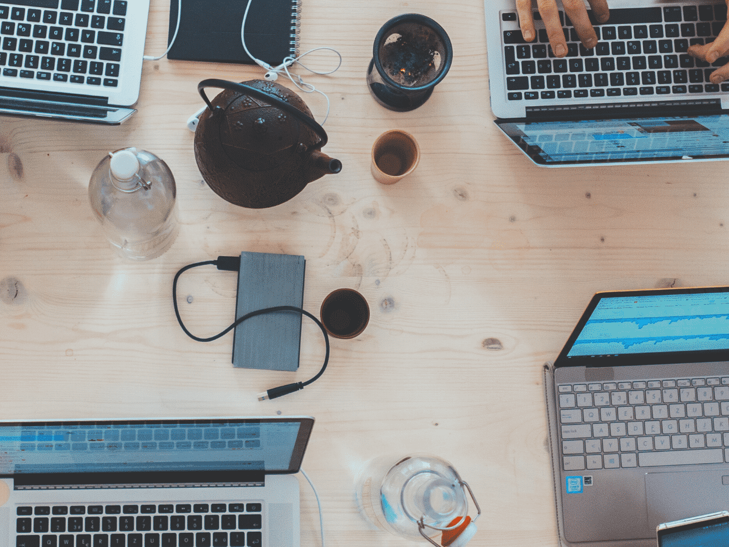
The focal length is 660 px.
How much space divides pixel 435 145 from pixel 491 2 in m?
0.22

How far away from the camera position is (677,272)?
1.08 m

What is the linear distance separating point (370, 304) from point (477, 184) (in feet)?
0.81

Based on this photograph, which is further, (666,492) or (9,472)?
(666,492)

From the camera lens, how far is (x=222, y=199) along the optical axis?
95 cm

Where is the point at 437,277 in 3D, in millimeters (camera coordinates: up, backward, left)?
(-6, -1005, -102)

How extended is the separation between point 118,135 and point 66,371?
1.17 ft

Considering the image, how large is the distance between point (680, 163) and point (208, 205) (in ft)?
2.39

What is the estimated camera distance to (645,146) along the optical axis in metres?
0.96

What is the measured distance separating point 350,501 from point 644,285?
0.54m

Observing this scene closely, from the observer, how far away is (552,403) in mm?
1006

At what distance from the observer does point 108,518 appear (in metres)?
0.82

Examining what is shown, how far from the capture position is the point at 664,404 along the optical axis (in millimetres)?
1026

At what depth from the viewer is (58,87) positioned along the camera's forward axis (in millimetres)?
859

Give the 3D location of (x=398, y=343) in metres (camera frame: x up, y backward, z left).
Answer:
(-0.10, -0.98, -0.04)

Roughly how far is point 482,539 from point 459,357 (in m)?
0.26

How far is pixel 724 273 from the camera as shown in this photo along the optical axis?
1.10 metres

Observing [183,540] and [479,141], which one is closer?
[183,540]

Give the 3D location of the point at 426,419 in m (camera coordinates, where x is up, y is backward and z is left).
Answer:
(-0.21, -0.98, -0.08)

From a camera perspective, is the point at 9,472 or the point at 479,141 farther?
the point at 479,141

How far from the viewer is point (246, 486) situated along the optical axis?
86 centimetres
